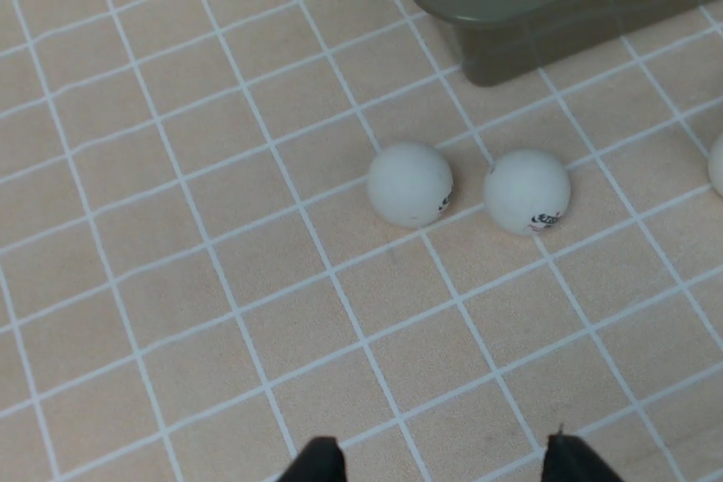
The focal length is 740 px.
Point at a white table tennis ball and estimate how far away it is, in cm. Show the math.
Pixel: (409, 173)
Opposite edges: (399, 225), (420, 143)
Apparent size = sqrt((420 - 399)^2 + (225 - 143)^2) = 85 px
True size: about 3.8 cm
Distance = focal length * true size / apparent size = 740 * 3.8 / 85 = 33.1 cm
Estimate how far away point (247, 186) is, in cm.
37.0
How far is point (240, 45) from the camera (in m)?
0.403
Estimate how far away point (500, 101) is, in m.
0.384
